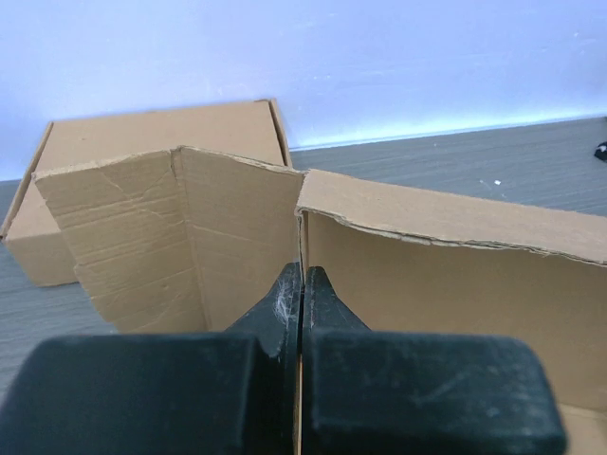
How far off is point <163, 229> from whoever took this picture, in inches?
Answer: About 7.5in from the camera.
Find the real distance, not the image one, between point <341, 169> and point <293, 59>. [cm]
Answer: They're about 14.2cm apart.
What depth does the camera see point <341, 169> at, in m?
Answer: Its depth is about 0.470m.
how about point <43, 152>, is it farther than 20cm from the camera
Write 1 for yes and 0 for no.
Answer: 1
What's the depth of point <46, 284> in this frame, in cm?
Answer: 34.9cm or so.
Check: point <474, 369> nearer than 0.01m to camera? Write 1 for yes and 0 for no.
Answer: 0
